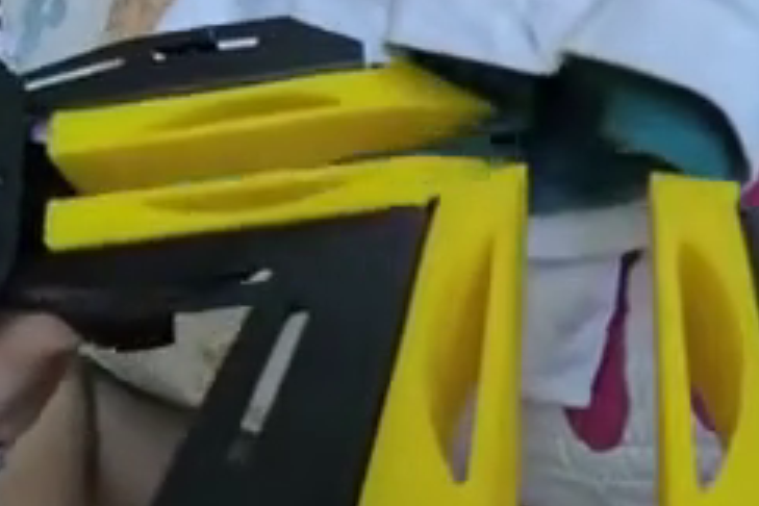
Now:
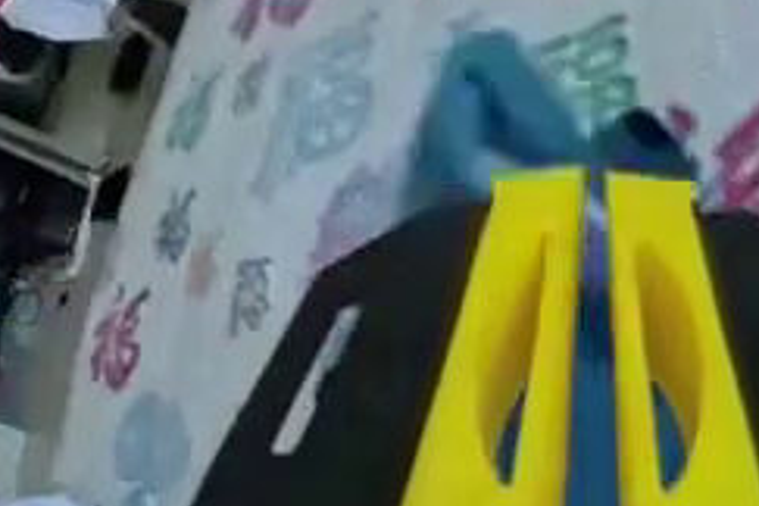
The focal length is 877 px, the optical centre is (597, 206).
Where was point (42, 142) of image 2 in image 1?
out of view
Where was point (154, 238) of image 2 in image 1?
out of view
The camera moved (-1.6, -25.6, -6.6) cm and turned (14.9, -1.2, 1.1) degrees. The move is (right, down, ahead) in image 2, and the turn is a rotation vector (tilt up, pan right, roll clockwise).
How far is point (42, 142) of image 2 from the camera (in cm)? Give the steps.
Match in image 1: out of view, so can't triangulate
Estimated depth ≈ 211.7 cm
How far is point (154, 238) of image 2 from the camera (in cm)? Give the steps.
Match in image 1: out of view, so can't triangulate
Estimated depth ≈ 81.7 cm
